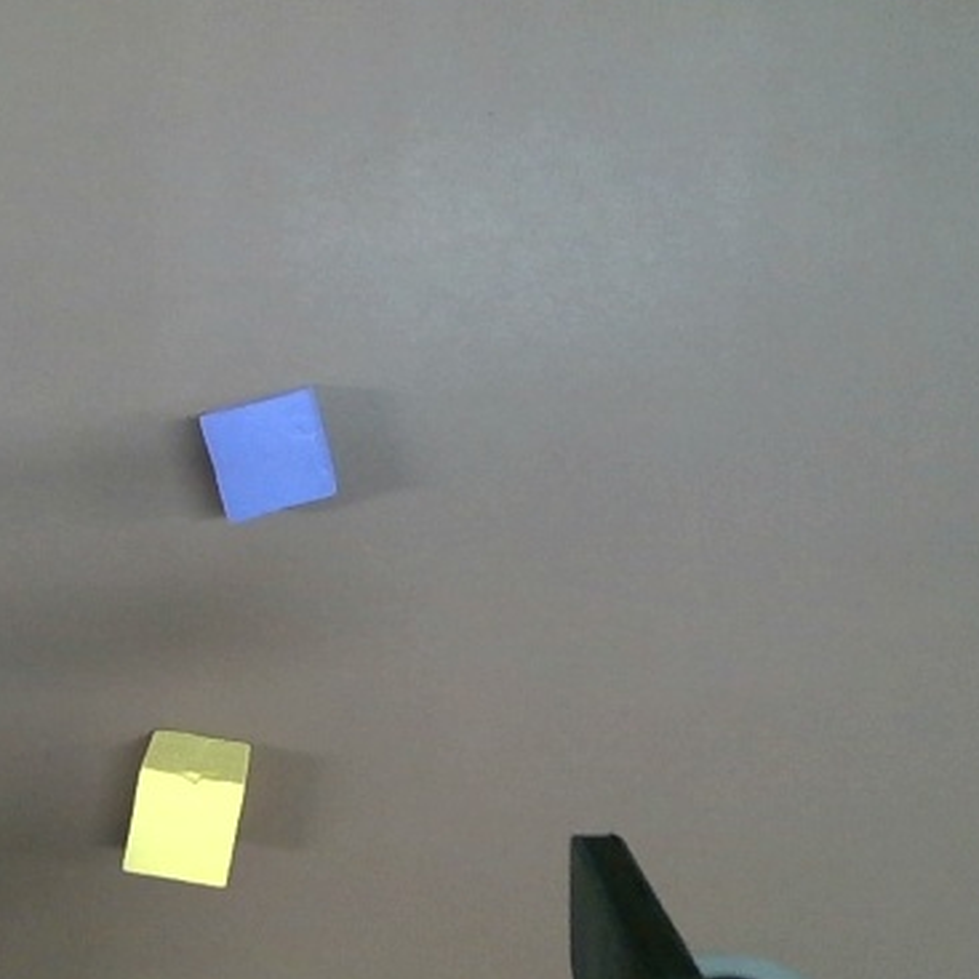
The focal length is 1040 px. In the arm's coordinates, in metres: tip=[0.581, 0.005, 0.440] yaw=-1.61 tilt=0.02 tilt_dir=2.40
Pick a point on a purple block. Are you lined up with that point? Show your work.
Purple block: pixel (268, 446)
Going straight down, the gripper lands at: (318, 497)
Offset right in the image ≈ -0.026 m
Offset up in the image ≈ 0.027 m
Image right, in the arm's axes = (cos(yaw), sin(yaw)) = (cos(-1.61), sin(-1.61)) = (-0.039, -0.999)
Image up, in the arm's axes = (-sin(yaw), cos(yaw)) = (0.999, -0.039)
Move = offset right * image right + offset up * image up = -0.026 * (-0.039, -0.999) + 0.027 * (0.999, -0.039) = (0.028, 0.025) m
New position = tip + move = (0.581, 0.005) + (0.028, 0.025) = (0.609, 0.030) m
Length of the move = sqrt(0.028^2 + 0.025^2) = 0.038 m
Lined up (within 0.02 m)? 0.038 >= 0.02, so no
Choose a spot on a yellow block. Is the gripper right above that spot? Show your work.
Yellow block: pixel (190, 788)
Going straight down, the gripper lands at: (318, 497)
Offset right in the image ≈ -0.073 m
Offset up in the image ≈ -0.161 m
Image right, in the arm's axes = (cos(yaw), sin(yaw)) = (cos(-1.61), sin(-1.61)) = (-0.039, -0.999)
Image up, in the arm's axes = (-sin(yaw), cos(yaw)) = (0.999, -0.039)
Move = offset right * image right + offset up * image up = -0.073 * (-0.039, -0.999) + (-0.161) * (0.999, -0.039) = (-0.158, 0.079) m
New position = tip + move = (0.581, 0.005) + (-0.158, 0.079) = (0.423, 0.084) m
Length of the move = sqrt((-0.158)^2 + 0.079^2) = 0.177 m
Lined up (within 0.02 m)? 0.177 >= 0.02, so no
